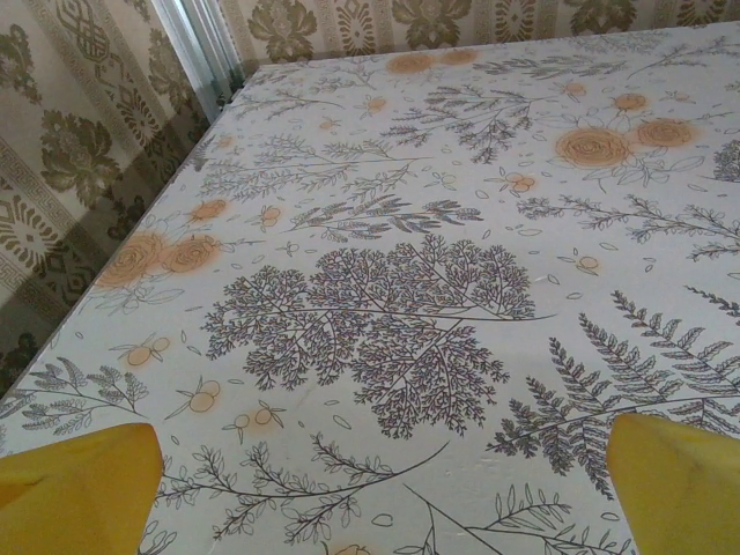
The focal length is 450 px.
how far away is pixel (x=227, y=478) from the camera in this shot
roughly 6.7 in
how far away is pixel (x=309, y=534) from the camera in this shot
roughly 6.0 in
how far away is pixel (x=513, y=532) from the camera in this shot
roughly 5.6 in
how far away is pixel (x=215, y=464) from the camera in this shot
roughly 6.9 in
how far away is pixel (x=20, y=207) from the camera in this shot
roughly 11.4 in
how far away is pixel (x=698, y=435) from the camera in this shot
roughly 3.1 in
